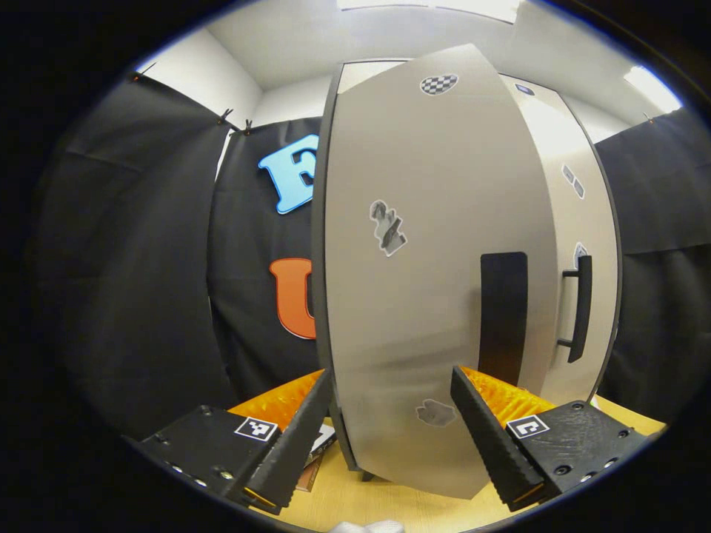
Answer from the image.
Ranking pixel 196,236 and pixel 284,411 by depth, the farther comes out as pixel 196,236.
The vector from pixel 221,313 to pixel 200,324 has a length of 4.6 in.
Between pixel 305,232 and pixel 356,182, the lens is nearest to pixel 356,182.
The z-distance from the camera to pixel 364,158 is 9.7 in.
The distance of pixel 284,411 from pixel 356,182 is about 9.7 in.
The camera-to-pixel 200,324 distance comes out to 25.9 in.
